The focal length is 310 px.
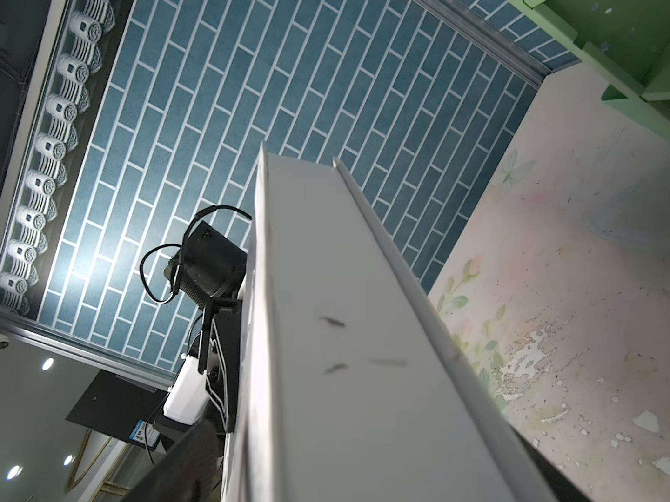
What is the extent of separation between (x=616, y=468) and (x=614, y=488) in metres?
0.017

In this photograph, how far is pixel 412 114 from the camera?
0.728 metres

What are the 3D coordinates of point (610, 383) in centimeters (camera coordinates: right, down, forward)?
(30.2, 13.6, 33.4)

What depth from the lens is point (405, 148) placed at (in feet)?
2.439

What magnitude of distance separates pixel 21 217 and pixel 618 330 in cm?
107.3

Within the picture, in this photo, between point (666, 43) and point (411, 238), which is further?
point (411, 238)

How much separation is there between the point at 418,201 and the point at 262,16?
0.506 m

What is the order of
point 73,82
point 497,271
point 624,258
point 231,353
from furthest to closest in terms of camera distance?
1. point 73,82
2. point 497,271
3. point 624,258
4. point 231,353

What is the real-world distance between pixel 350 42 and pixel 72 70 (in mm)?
566

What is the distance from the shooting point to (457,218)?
0.792m

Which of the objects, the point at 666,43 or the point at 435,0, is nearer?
the point at 666,43

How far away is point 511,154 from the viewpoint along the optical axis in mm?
683

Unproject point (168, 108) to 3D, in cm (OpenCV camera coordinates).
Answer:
(-35.2, -28.3, 68.1)

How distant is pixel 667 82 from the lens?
28.0 centimetres

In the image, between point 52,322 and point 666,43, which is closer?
point 666,43

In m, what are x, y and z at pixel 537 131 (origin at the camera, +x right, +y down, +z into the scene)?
(0.413, -0.228, 0.633)

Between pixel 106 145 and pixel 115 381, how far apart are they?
552 mm

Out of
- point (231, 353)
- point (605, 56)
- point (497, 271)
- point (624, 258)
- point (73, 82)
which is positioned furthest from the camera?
point (73, 82)

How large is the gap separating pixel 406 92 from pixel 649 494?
2.337 feet

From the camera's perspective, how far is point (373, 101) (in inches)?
28.18

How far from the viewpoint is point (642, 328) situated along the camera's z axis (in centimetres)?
32.7

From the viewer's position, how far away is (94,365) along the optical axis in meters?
0.776

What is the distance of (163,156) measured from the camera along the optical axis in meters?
0.701
